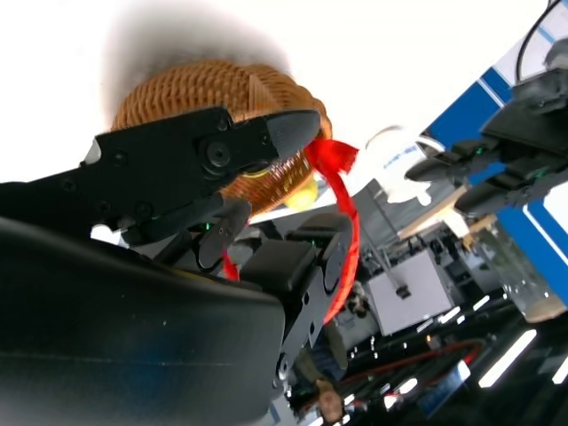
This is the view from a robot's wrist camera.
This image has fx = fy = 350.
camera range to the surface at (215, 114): 3.5 inches.
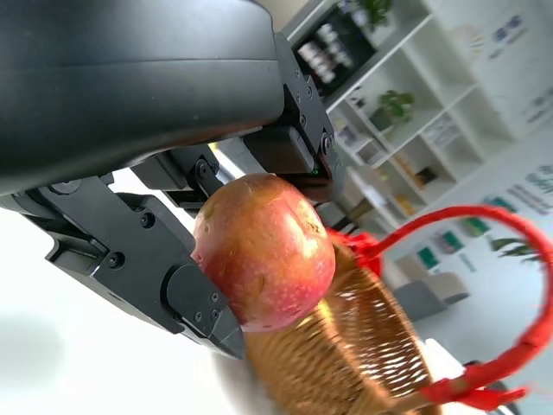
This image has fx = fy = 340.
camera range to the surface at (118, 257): 3.4 inches.
